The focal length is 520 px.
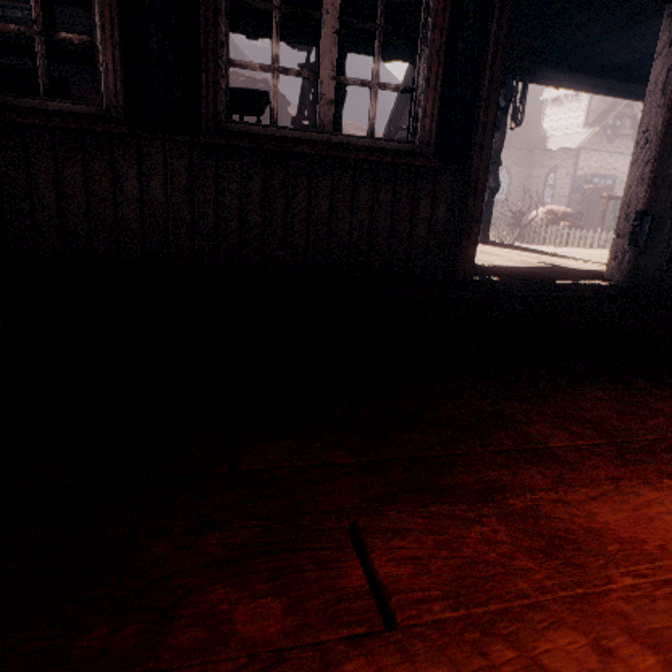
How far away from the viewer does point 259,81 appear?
69.2 meters

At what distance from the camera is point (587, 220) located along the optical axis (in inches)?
1177

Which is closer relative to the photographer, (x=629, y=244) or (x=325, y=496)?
(x=325, y=496)

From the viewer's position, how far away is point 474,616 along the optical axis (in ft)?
2.40

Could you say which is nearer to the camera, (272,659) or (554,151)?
(272,659)

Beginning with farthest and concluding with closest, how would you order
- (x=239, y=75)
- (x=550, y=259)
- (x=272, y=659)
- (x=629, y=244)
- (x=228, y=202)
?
1. (x=239, y=75)
2. (x=550, y=259)
3. (x=629, y=244)
4. (x=228, y=202)
5. (x=272, y=659)

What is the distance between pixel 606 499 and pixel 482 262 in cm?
470

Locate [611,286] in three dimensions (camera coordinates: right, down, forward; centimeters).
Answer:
(240, -41, 444)

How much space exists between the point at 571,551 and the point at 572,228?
21.1 metres

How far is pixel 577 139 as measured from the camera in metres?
28.4

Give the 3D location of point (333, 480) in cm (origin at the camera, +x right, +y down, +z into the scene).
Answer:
(0, 31, 108)

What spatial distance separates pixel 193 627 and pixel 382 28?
3756 mm

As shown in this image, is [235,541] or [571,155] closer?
[235,541]

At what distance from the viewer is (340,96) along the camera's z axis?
7073 millimetres

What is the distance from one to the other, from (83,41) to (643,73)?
27.9 feet

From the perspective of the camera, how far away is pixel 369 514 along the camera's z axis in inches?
37.9

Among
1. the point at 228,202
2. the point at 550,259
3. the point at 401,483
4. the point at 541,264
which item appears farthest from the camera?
the point at 550,259

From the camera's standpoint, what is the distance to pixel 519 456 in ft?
4.06

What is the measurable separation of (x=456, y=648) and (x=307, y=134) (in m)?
3.36

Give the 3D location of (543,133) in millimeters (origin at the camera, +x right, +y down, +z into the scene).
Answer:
(12723, -12240, 32010)

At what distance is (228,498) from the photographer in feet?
3.26

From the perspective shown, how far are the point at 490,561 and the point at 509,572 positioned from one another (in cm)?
4

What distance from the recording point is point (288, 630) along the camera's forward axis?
0.69 m
